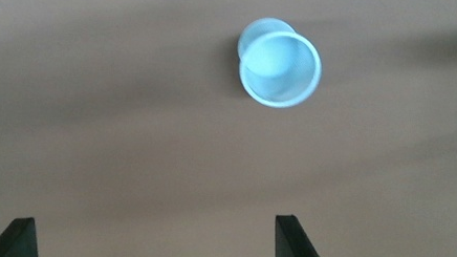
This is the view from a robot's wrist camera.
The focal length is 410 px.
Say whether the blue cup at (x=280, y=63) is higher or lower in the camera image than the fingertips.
The blue cup at (x=280, y=63) is higher in the camera image.
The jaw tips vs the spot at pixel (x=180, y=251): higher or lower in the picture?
In the picture, the jaw tips appear higher than the spot at pixel (x=180, y=251).
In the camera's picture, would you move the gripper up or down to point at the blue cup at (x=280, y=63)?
It's up.
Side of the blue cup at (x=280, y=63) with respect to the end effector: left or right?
Going by the photo, right.
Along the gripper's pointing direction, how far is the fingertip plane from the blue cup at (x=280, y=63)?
394 mm from the fingertips.
